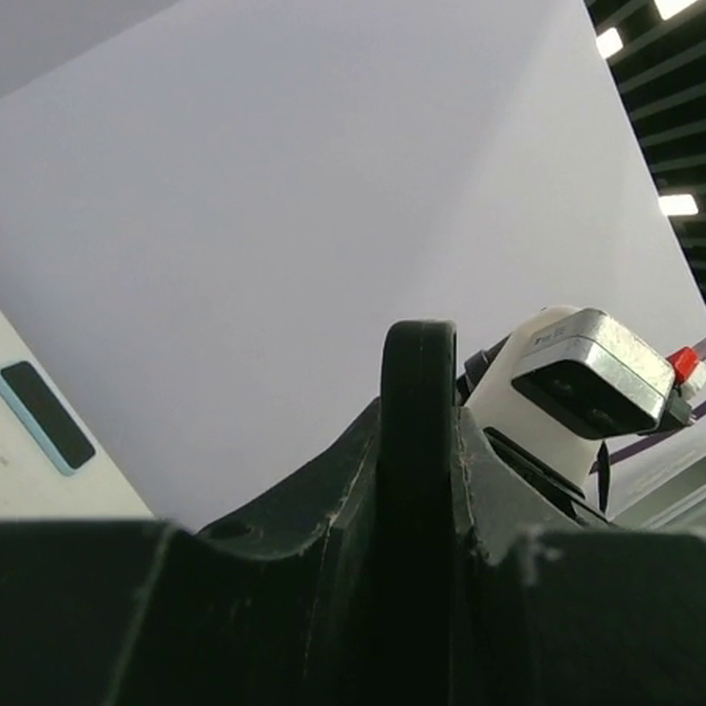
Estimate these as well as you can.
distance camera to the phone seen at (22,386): 72.9 centimetres
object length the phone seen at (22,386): 14.9 centimetres
